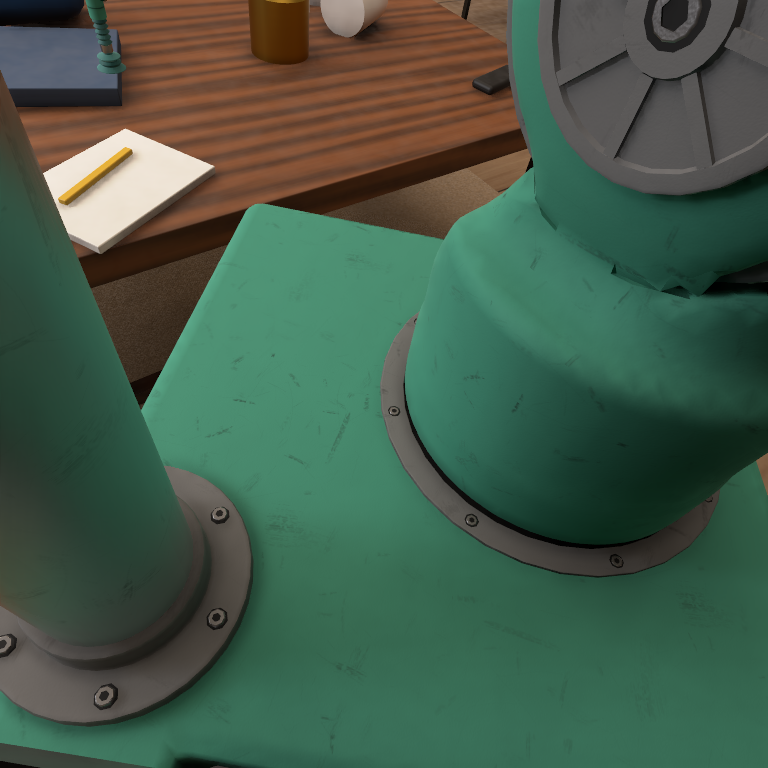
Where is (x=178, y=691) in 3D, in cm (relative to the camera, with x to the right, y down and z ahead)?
(-6.6, 9.9, 17.1)

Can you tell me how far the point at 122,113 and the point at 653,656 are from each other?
3.169ft

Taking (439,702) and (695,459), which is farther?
(439,702)

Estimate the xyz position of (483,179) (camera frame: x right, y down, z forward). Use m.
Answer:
(0.320, -0.658, 1.714)

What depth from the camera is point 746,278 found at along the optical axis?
128 millimetres

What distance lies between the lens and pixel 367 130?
35.30 inches

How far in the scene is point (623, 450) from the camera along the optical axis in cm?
16.5

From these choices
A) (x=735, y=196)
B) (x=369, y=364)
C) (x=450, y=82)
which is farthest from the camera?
(x=450, y=82)

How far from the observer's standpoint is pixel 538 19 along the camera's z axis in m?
0.13

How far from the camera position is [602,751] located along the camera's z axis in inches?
7.12

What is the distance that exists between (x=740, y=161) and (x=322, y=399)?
0.19 meters

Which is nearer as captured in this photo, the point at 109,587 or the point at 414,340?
the point at 109,587

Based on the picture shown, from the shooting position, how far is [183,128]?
828 mm

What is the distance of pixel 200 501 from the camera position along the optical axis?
209mm

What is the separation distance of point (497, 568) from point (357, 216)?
1.39 meters

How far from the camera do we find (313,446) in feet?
0.78

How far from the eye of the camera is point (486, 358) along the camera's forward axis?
175mm

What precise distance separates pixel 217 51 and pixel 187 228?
0.53 metres

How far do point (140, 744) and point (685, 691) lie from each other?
189 mm

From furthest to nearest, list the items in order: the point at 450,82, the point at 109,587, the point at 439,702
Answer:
the point at 450,82 > the point at 439,702 > the point at 109,587

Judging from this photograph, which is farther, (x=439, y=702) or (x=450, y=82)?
(x=450, y=82)

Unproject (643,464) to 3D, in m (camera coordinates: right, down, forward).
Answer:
(0.082, 0.025, 0.168)

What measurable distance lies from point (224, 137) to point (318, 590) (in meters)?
0.81
